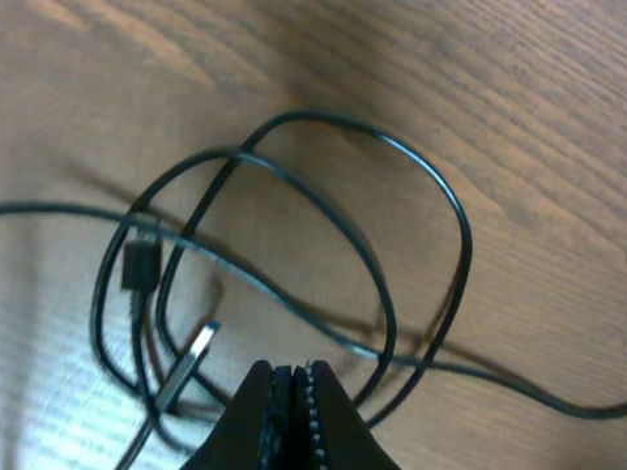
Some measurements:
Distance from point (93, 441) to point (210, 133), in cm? roughly 14.6 cm
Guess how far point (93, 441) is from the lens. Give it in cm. 17.8 cm, roughly.
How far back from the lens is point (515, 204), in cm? About 23.1 cm from the camera.
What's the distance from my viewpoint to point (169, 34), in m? I'd say 0.191 m.
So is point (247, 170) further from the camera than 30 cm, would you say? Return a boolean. false
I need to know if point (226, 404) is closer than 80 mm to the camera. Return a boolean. false
